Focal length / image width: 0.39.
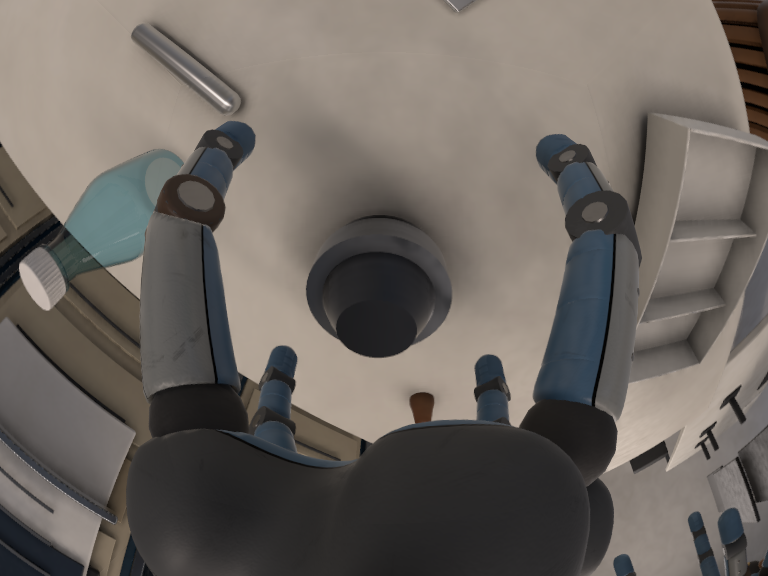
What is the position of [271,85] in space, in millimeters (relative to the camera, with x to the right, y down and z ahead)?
(-77, -139, 163)

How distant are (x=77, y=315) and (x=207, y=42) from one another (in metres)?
1.142

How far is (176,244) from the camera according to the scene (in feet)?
0.201

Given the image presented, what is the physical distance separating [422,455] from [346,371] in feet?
1.044

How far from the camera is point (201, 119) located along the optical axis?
0.570ft

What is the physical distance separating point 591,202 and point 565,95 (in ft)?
0.507

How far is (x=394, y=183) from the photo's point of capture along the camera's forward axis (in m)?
0.207

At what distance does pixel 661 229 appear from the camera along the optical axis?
0.161m

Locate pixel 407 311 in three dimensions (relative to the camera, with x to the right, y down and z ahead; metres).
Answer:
(0.014, 0.014, 0.179)

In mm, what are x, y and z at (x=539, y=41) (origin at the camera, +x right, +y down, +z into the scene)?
(105, -167, 135)

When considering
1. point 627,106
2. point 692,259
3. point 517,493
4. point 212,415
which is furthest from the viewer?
point 692,259

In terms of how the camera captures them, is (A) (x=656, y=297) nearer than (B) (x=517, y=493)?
No

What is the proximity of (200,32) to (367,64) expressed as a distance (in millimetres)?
131

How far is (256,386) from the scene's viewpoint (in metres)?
1.245

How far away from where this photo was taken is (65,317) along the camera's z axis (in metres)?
0.616

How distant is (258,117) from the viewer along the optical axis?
17.7 cm

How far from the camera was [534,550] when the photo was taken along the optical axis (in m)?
0.020

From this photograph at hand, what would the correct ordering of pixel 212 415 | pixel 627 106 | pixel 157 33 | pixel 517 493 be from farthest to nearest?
pixel 627 106
pixel 157 33
pixel 212 415
pixel 517 493

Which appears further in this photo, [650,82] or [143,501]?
[650,82]

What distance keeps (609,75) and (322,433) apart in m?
1.567

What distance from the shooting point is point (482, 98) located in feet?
0.546

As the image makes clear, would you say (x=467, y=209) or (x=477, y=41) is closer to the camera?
(x=477, y=41)

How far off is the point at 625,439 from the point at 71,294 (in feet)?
5.914
